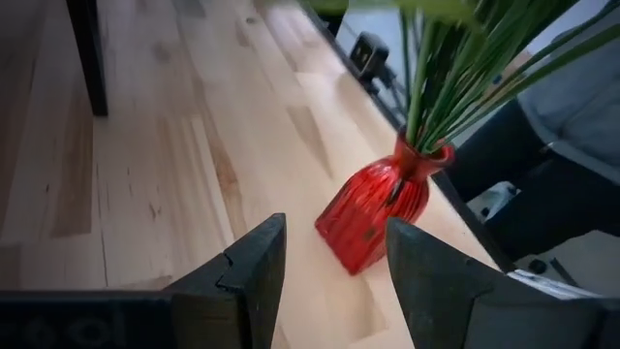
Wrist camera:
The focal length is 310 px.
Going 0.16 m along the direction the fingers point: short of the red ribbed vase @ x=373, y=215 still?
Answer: No.
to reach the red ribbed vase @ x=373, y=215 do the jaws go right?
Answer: Yes.
